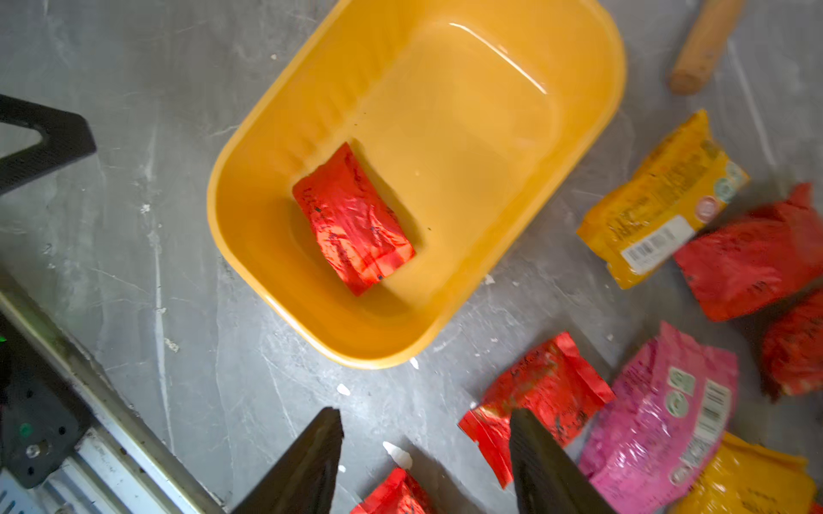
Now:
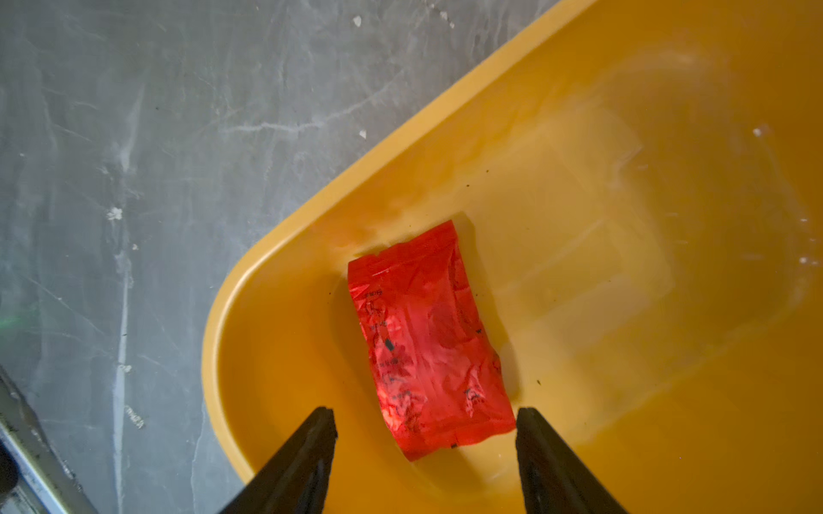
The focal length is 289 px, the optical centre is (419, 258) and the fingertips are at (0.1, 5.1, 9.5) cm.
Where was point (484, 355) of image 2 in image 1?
[376, 201]
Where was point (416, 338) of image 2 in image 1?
[332, 201]
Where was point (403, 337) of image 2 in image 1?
[325, 202]
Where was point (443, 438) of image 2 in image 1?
[370, 271]
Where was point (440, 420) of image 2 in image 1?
[362, 252]
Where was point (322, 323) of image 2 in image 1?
[284, 230]
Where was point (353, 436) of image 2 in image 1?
[313, 287]
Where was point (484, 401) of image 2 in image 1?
[385, 233]
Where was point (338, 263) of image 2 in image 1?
[287, 189]
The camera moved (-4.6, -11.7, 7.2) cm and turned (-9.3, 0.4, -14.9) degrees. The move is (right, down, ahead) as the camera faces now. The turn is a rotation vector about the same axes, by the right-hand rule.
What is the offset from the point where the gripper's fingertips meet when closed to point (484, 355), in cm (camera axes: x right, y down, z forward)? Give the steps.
Same point in image 1: (376, 201)
Lens distortion: small
With the camera's turn undone = (376, 201) rotated by (9.3, -0.4, 14.9) degrees = (395, 141)
Disparity in y = 141 − 355 = -214 px
Pixels from centre = 141 − 258 = -117 px
Depth = (focal length × move down − pixels from centre × move ahead) ÷ disparity = (289 × (-11.7) − (-117) × 7.2) ÷ (-214) = (-3381.3 − (-842.4)) ÷ (-214) = -2538.9 ÷ (-214) = 11.9 cm
Right of the camera ≈ 2.7 cm
Down from the camera ≈ 3.7 cm
Offset = (right, down, depth) − fingertips = (2.7, 3.7, 11.9) − (0.1, 5.1, 9.5) = (2.6, -1.4, 2.4) cm
Is that point where the fingertips would close? no
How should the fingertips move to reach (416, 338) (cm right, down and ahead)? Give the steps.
Same point in image 1: (332, 201)
Lens distortion: small
With the camera's turn undone = (332, 201) rotated by (9.3, -0.4, 14.9) degrees = (350, 128)
Disparity in y = 128 − 338 = -210 px
Pixels from centre = 128 − 258 = -130 px
Depth = (focal length × move down − pixels from centre × move ahead) ÷ disparity = (289 × (-11.7) − (-130) × 7.2) ÷ (-210) = (-3381.3 − (-936)) ÷ (-210) = -2445.3 ÷ (-210) = 11.6 cm
Right of the camera ≈ -0.1 cm
Down from the camera ≈ 3.0 cm
Offset = (right, down, depth) − fingertips = (-0.1, 3.0, 11.6) − (0.1, 5.1, 9.5) = (-0.2, -2.1, 2.1) cm
Is that point where the fingertips would close? no
